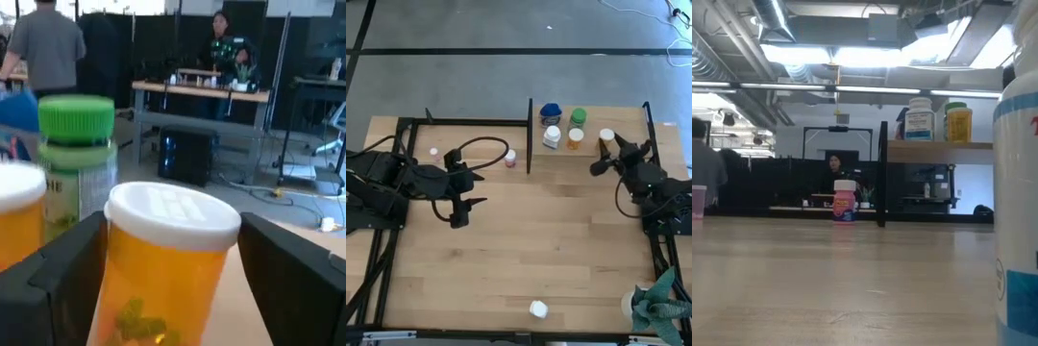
Input: What tool-frame translation puts the tip on the orange bottle at <160, 264>, in cm? Reply in plain English.
Output: The end effector reaches the orange bottle at <160, 264> with its fingertips after moving 0.6 cm to the left, 0.1 cm down and 2.1 cm back.
